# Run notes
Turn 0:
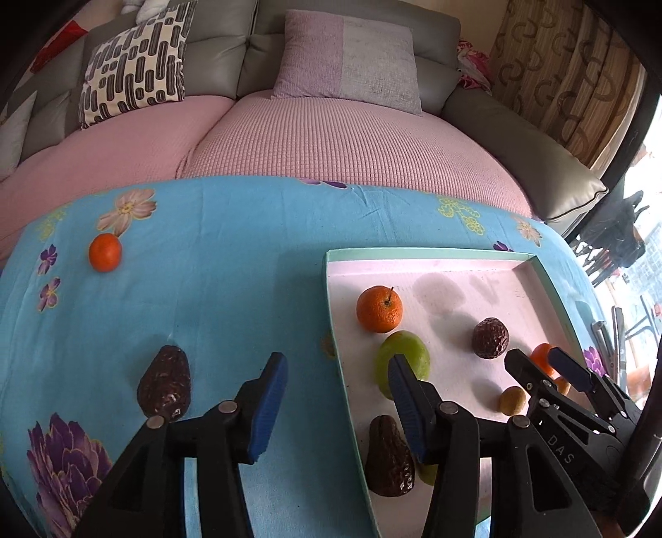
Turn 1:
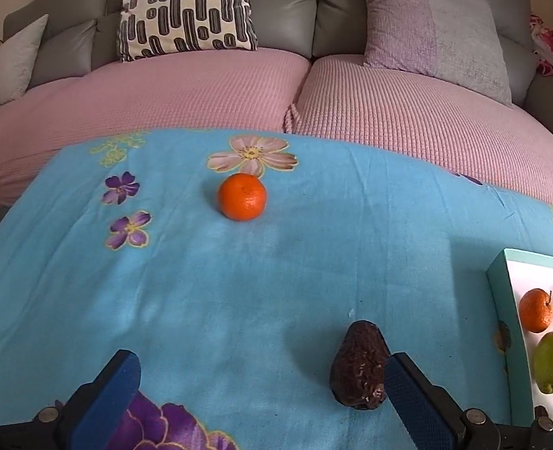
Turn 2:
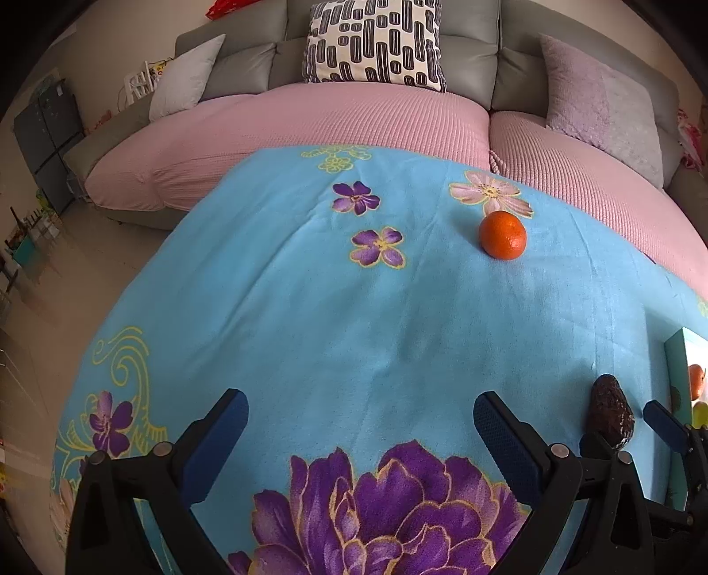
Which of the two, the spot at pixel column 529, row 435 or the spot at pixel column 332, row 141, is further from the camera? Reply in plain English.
Of the spot at pixel column 529, row 435 and the spot at pixel column 332, row 141, the camera is farther from the spot at pixel column 332, row 141.
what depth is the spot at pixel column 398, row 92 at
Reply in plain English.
Looking through the camera, the spot at pixel column 398, row 92 is about 43.2cm away.
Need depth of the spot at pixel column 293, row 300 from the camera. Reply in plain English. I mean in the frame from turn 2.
The estimated depth of the spot at pixel column 293, row 300 from the camera is 16.4cm.
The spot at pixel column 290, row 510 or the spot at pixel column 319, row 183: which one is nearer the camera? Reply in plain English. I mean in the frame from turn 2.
Checking the spot at pixel column 290, row 510 against the spot at pixel column 319, row 183, the one with less depth is the spot at pixel column 290, row 510.
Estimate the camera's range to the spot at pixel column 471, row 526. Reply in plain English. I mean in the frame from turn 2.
The spot at pixel column 471, row 526 is at a depth of 9.4cm.
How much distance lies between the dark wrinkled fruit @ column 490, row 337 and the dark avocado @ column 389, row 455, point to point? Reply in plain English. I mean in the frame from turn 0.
Between the dark wrinkled fruit @ column 490, row 337 and the dark avocado @ column 389, row 455, the distance is 12.3cm.
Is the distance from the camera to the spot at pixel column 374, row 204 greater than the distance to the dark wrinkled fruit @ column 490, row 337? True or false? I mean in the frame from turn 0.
true
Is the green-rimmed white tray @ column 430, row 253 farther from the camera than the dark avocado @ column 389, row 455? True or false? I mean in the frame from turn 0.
true
